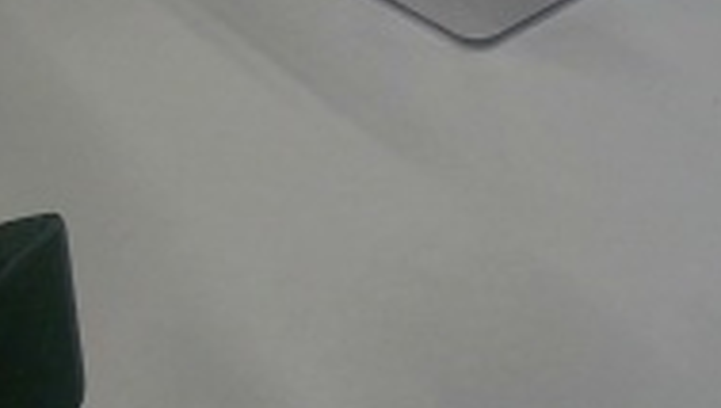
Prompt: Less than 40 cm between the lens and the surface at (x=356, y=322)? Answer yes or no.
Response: yes

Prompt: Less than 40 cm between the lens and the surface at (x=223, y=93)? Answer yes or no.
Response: yes

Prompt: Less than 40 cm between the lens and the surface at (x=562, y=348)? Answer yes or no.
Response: yes

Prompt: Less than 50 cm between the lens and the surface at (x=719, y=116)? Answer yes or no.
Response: yes

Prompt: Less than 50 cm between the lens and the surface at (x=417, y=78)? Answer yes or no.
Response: yes

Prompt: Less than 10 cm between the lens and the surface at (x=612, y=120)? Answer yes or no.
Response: no

